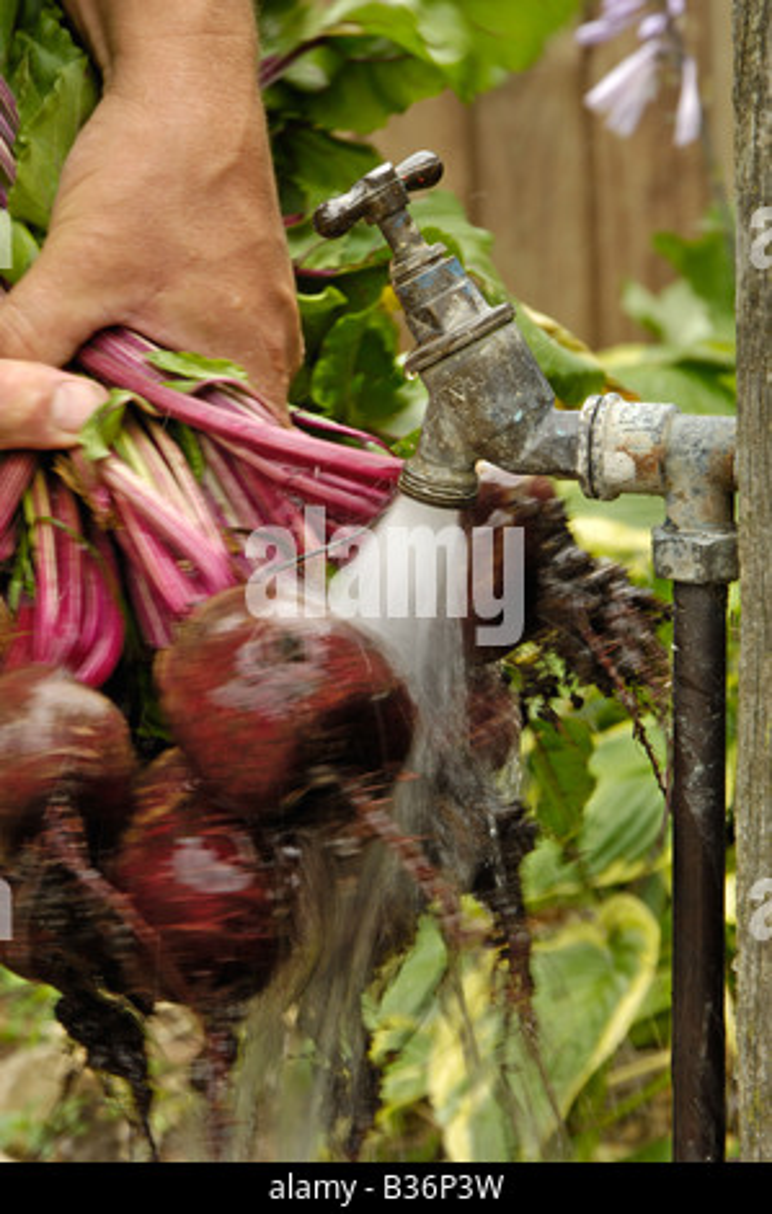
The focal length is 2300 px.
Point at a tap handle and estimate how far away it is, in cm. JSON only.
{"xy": [378, 195], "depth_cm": 77.3}
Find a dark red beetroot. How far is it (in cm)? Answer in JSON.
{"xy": [280, 703], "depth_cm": 74.0}
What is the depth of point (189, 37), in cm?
85.4
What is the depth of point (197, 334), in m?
0.85
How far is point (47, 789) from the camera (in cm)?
74.0
